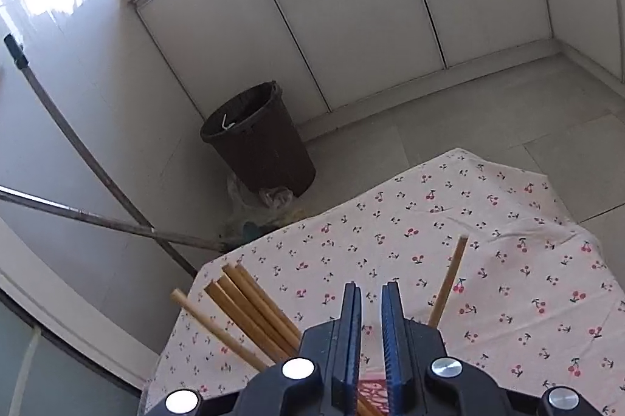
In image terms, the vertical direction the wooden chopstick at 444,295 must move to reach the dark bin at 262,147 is up.
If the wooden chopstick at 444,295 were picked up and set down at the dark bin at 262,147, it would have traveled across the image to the left.
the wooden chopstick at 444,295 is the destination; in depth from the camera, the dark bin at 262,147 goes closer
